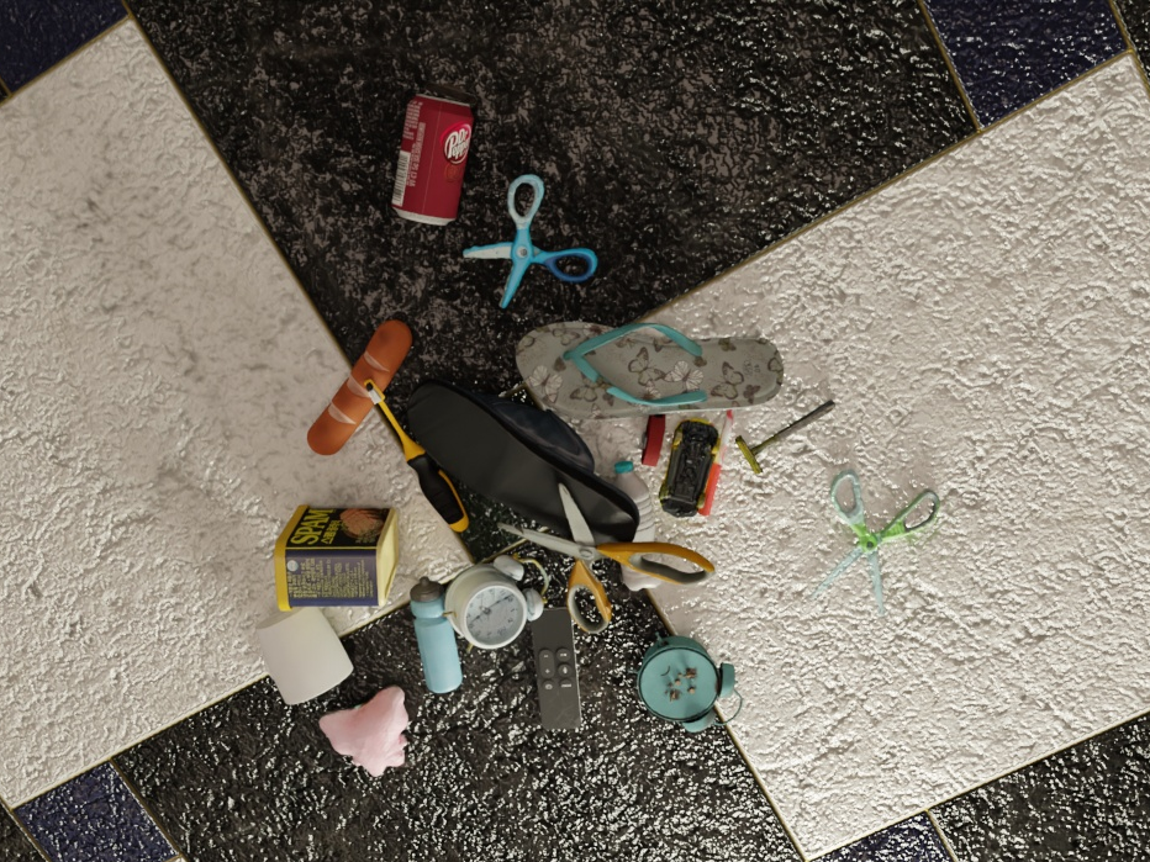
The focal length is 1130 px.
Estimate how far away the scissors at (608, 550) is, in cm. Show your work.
Opposite edges: (500, 524), (713, 572)
True size parallel to the image plane ≈ 22.4 cm
Size in pixels = √((713 - 500)² + (572 - 524)²) = 218 px
Depth = focal length · true size / size in pixels = 1130 · 22.4 / 218 = 116.1 cm
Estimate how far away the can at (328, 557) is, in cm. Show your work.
Opposite edges: (274, 557), (398, 557)
True size parallel to the image plane ≈ 12.8 cm
Size in pixels = 398 - 274 = 124 px
Depth = focal length · true size / size in pixels = 1130 · 12.8 / 124 = 116.6 cm
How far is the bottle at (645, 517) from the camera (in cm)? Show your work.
Opposite edges: (630, 460), (639, 590)
True size parallel to the image plane ≈ 13.7 cm
Size in pixels = √((639 - 630)² + (590 - 460)²) = 130 px
Depth = focal length · true size / size in pixels = 1130 · 13.7 / 130 = 119.1 cm
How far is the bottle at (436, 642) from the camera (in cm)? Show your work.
Opposite edges: (422, 577), (446, 693)
True size parallel to the image plane ≈ 13.0 cm
Size in pixels = √((446 - 422)² + (693 - 577)²) = 118 px
Depth = focal length · true size / size in pixels = 1130 · 13.0 / 118 = 124.5 cm
